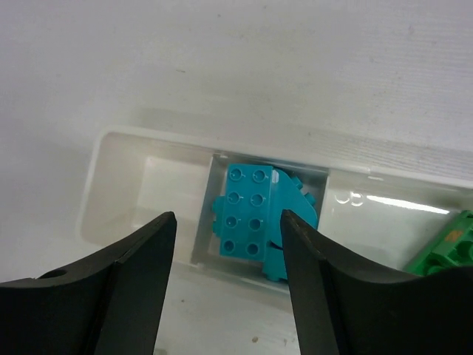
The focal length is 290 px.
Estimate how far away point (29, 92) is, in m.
0.33
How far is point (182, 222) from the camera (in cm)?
26.4
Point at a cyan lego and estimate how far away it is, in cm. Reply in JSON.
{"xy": [260, 191], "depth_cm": 19.5}
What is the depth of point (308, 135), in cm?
24.8
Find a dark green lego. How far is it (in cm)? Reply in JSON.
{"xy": [451, 249], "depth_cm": 18.6}
